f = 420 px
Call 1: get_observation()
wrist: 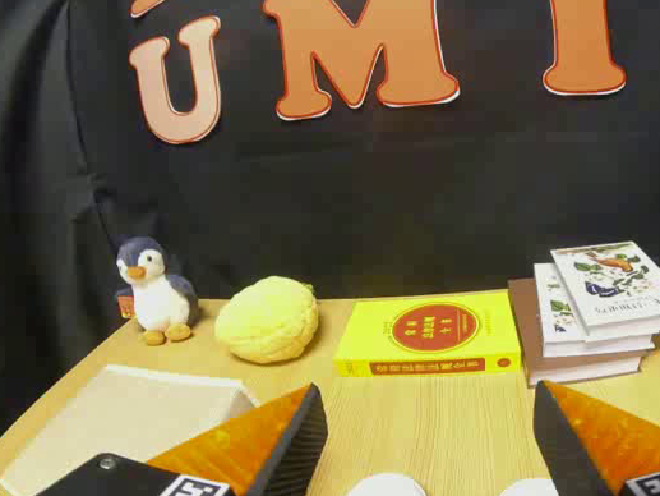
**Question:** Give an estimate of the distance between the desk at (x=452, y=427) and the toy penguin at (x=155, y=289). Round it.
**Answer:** 59 centimetres.

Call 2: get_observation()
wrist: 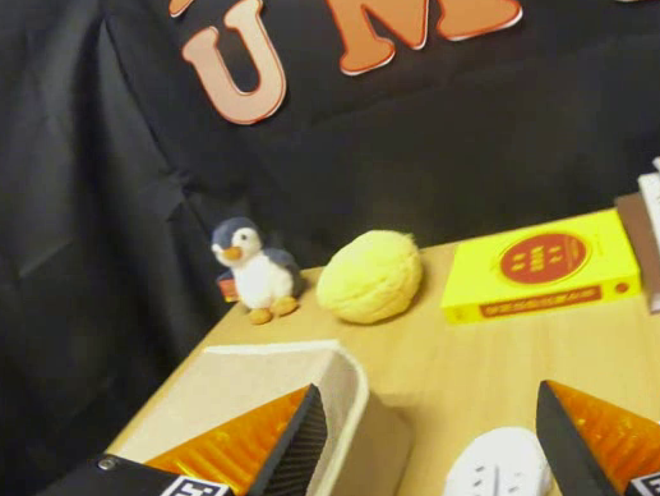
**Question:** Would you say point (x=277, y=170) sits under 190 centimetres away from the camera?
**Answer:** Yes.

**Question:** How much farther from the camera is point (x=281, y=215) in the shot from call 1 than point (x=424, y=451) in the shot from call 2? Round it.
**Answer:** 56 centimetres.

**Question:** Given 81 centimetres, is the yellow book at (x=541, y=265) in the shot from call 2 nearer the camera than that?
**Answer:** Yes.

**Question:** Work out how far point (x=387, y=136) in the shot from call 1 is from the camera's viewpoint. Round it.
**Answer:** 77 centimetres.

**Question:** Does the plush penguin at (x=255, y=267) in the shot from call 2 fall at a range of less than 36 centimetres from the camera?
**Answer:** No.

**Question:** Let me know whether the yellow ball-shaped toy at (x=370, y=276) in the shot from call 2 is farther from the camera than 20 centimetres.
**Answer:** Yes.

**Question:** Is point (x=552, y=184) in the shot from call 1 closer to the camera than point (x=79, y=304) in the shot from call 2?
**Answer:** Yes.

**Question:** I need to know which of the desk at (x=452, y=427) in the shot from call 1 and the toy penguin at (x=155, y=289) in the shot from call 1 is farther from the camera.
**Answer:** The toy penguin.

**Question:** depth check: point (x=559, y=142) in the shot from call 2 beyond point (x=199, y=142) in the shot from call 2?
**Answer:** No.

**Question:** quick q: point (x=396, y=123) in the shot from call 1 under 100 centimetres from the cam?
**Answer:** Yes.

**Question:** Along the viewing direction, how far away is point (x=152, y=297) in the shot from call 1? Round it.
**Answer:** 75 centimetres.

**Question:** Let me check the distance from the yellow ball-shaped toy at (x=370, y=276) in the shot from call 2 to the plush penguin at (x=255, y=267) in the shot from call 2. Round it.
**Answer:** 28 centimetres.

